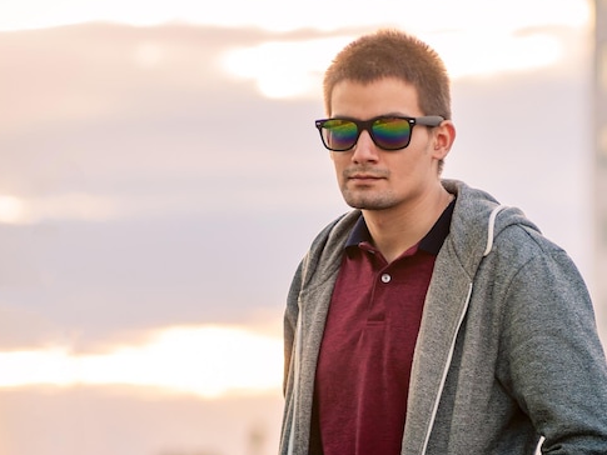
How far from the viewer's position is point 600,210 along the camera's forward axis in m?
79.6

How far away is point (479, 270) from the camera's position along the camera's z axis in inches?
131

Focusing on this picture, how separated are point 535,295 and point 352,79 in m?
0.71

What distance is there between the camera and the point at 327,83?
11.7ft

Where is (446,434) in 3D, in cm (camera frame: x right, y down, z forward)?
(33, 47, 326)

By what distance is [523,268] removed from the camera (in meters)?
3.25

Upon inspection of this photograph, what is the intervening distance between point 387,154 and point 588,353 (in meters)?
0.67

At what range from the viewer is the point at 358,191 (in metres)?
3.43

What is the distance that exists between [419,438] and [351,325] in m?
0.38

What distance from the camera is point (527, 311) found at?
10.5 ft

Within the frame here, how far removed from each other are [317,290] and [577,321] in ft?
2.52

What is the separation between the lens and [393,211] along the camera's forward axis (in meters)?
3.50

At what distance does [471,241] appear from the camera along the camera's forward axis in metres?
3.37

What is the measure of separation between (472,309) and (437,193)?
37cm

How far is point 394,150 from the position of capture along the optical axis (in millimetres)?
3420

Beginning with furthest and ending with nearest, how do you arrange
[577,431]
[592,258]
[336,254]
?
[592,258] → [336,254] → [577,431]

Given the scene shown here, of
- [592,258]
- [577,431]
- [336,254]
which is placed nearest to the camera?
[577,431]

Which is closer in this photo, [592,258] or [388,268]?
[388,268]

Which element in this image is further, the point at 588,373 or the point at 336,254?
the point at 336,254

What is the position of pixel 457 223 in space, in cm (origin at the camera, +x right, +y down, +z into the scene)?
(37, -1, 343)

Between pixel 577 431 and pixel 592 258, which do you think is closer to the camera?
pixel 577 431

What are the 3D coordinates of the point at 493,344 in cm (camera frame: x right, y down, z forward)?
(43, 27, 326)

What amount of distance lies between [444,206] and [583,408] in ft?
2.15
